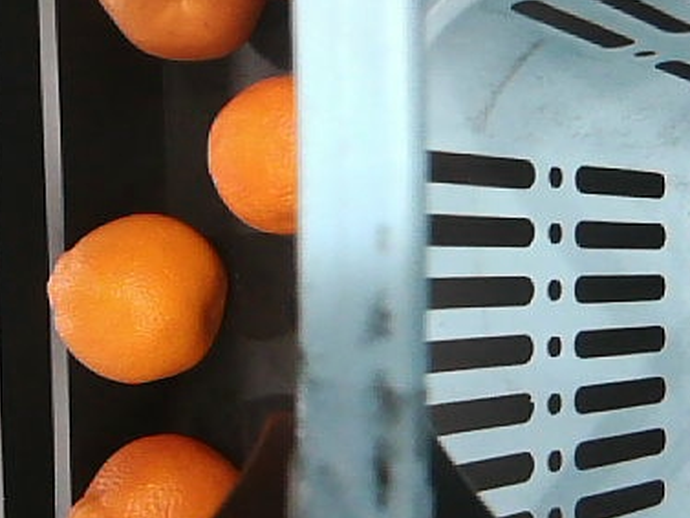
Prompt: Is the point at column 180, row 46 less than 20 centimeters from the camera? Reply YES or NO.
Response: NO

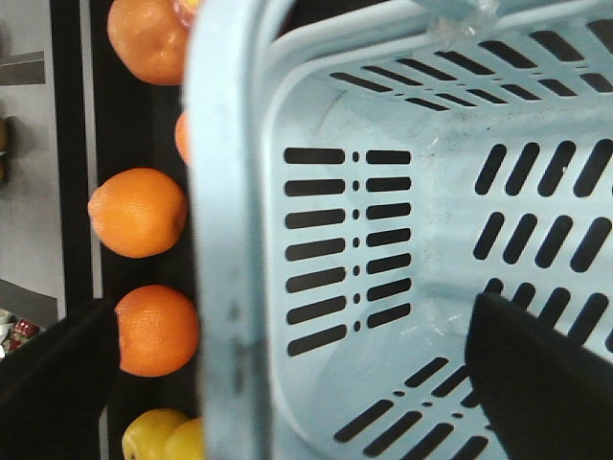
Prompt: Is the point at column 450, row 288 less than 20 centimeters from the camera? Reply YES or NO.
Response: NO

